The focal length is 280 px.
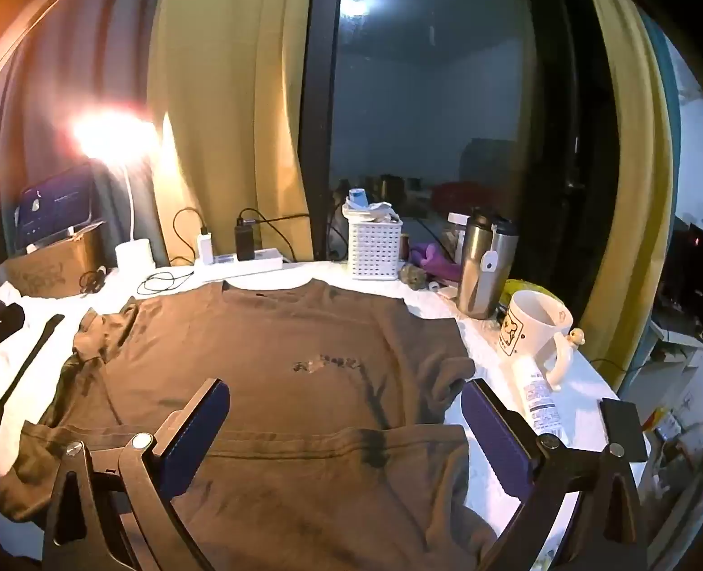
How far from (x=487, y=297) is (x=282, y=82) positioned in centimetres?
51.1

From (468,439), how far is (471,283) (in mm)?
248

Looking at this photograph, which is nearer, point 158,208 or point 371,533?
point 371,533

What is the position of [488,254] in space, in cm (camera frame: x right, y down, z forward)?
(20.0, -4.7, 37.4)

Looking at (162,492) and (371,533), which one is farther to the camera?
(371,533)

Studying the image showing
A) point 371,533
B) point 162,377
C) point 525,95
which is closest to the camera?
point 371,533

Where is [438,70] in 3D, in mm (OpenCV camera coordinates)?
(225, -559, 535)

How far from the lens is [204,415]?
7.6 centimetres

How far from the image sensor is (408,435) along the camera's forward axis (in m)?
0.230

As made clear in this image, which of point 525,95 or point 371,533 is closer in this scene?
point 371,533

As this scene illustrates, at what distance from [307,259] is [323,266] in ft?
0.175

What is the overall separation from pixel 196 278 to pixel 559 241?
110.1 centimetres

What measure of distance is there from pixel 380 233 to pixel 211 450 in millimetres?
448

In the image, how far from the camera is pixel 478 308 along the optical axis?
41.7 centimetres

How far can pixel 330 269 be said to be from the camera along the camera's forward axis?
61.1cm

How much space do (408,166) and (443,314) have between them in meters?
0.402

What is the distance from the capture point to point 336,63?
487mm

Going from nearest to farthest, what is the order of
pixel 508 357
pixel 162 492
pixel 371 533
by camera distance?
1. pixel 162 492
2. pixel 371 533
3. pixel 508 357

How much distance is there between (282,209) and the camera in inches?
22.67

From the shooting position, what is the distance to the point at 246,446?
0.726 feet

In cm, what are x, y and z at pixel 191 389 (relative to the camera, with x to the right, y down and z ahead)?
(-19.0, 12.1, 27.5)

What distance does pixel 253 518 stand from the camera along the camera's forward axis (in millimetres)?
155

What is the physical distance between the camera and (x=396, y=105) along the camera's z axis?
22.36 inches
